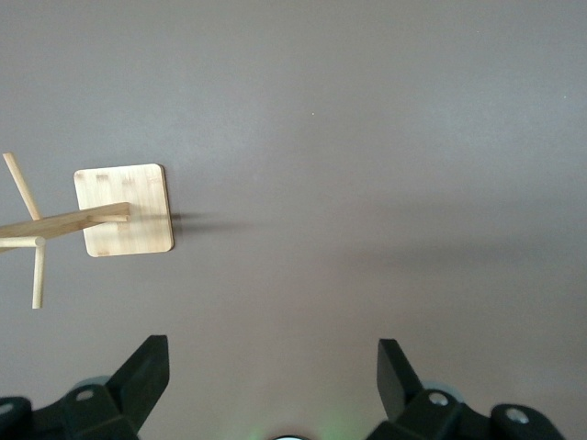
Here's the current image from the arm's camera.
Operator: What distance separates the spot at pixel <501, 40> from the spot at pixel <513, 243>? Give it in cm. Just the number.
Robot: 35.3
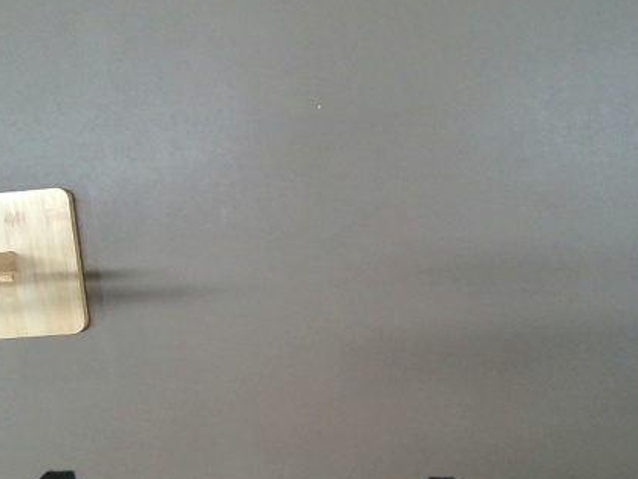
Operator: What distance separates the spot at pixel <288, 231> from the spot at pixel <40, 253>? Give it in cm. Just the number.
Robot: 27.1
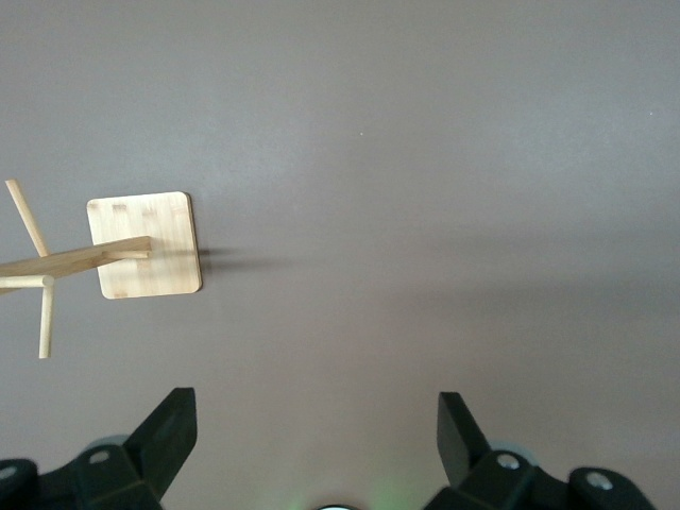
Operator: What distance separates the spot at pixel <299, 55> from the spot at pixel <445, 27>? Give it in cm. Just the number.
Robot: 21.8
